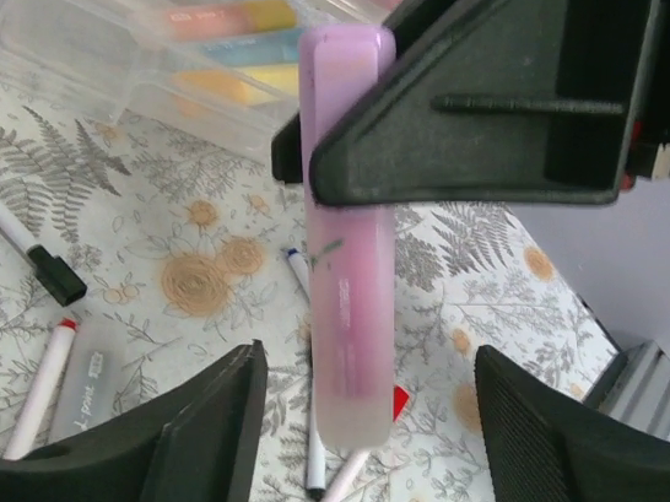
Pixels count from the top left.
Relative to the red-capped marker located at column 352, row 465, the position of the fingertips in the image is higher.
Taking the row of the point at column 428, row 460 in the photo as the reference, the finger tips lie above it.
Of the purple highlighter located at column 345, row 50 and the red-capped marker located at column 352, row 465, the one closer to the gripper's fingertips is the purple highlighter.
